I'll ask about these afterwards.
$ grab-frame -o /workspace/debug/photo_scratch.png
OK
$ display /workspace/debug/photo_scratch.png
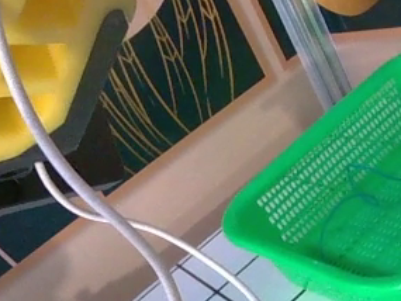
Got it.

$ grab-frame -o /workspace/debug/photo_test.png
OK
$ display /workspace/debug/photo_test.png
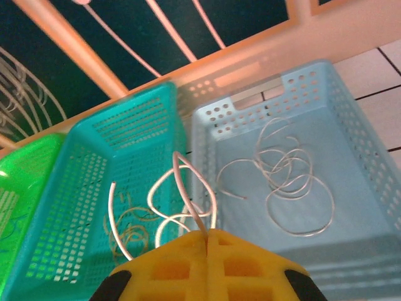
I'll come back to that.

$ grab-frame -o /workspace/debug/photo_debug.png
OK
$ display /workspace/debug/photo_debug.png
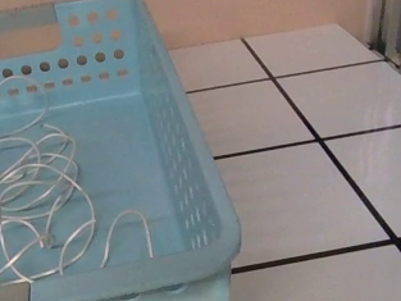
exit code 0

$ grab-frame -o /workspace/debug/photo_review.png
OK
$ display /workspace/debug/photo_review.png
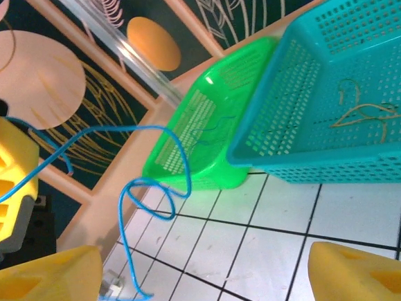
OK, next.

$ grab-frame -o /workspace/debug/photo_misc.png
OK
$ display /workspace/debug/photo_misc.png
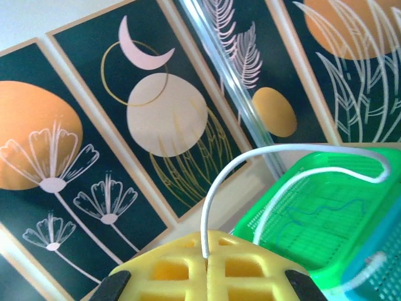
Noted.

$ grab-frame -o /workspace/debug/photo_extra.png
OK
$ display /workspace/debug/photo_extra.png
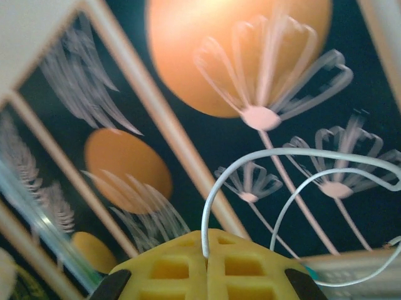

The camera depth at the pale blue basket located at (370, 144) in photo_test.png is 26 centimeters.
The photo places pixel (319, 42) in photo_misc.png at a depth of 54 centimeters.
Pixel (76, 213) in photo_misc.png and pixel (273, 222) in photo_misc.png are 52 centimeters apart.
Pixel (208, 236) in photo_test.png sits 8 centimeters from the camera.
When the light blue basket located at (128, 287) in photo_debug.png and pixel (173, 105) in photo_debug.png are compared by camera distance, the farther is pixel (173, 105) in photo_debug.png.
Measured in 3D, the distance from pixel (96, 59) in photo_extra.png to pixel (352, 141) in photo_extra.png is 46 centimeters.
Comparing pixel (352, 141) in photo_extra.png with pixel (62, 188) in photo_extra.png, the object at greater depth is pixel (62, 188) in photo_extra.png.
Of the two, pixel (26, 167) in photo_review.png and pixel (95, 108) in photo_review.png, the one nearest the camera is pixel (26, 167) in photo_review.png.
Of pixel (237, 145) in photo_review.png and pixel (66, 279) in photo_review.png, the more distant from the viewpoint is pixel (237, 145) in photo_review.png.
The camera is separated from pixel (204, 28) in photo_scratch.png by 81 centimeters.
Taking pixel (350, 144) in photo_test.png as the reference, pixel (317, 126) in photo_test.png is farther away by 5 centimeters.
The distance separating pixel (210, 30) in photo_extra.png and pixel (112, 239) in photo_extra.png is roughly 62 centimeters.
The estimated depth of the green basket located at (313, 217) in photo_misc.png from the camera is 62 centimeters.
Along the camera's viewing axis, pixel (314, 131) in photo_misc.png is 70 centimeters out.
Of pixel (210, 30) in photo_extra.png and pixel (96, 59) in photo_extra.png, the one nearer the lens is pixel (210, 30) in photo_extra.png.
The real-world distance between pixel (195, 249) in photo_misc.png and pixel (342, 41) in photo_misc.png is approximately 57 centimeters.
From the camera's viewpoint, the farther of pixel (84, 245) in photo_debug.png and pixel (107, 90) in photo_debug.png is pixel (107, 90) in photo_debug.png.
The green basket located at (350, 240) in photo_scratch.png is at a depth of 61 centimeters.
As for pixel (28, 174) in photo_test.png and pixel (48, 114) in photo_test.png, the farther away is pixel (28, 174) in photo_test.png.
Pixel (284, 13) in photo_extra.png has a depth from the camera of 32 centimeters.
